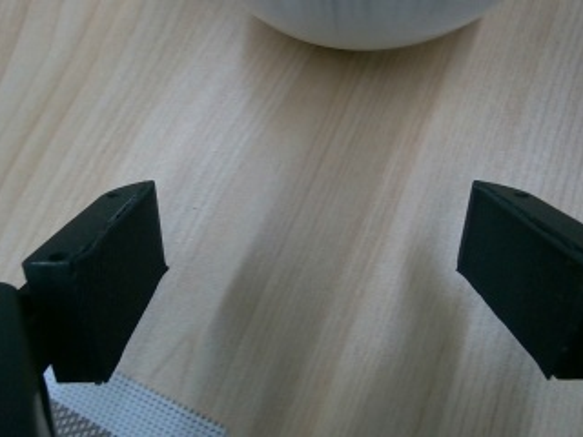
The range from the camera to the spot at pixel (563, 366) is 7.2 centimetres.
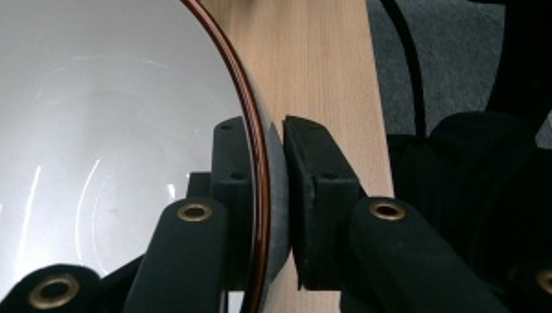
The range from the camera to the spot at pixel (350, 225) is 7.8 centimetres.
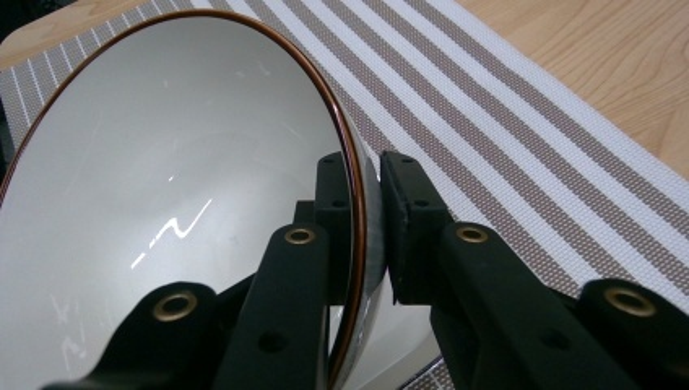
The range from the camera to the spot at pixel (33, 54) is 27.9 centimetres.
